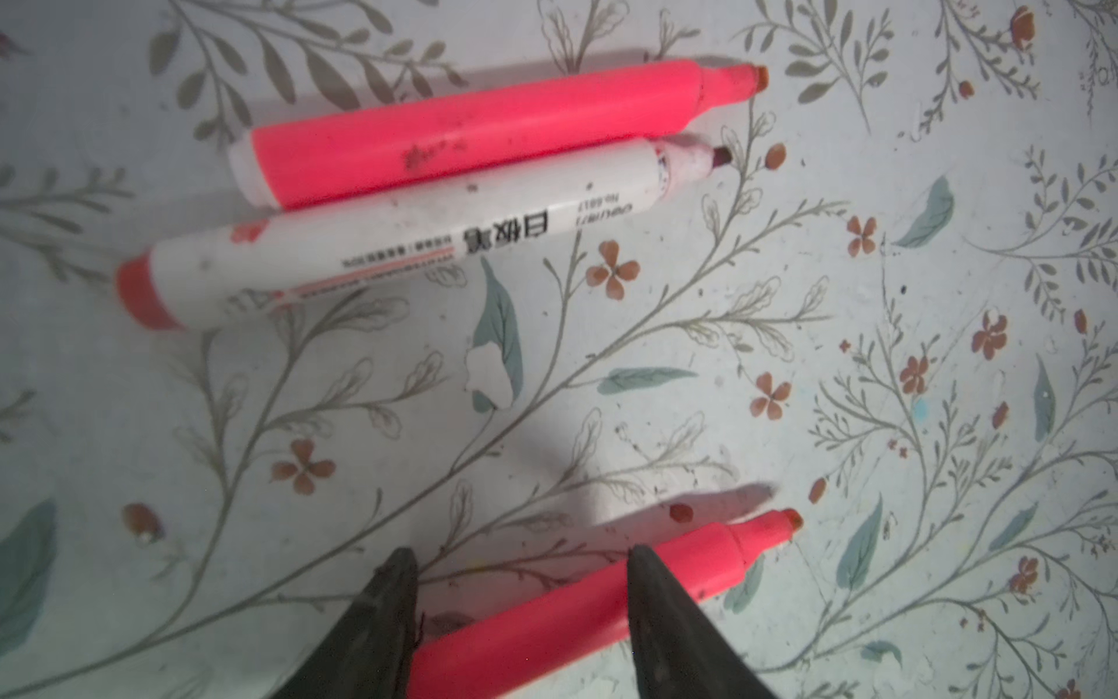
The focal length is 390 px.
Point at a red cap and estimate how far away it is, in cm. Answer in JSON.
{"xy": [137, 295], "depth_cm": 6.8}
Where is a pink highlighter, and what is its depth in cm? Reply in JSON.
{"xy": [312, 161], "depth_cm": 7.4}
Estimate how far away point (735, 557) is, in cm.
10.4
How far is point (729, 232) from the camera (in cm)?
11.0
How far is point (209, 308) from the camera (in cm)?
7.1
